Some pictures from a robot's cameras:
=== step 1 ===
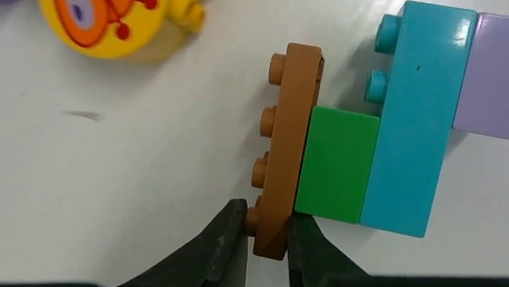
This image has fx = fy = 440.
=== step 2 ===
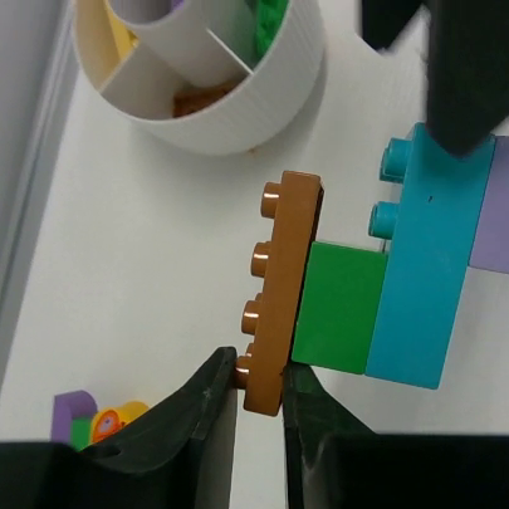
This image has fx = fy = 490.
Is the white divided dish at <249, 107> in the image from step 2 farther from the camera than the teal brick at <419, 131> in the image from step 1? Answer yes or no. yes
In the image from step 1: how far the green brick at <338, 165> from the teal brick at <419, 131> 0.024 metres
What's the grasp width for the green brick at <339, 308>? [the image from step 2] 0.019 metres
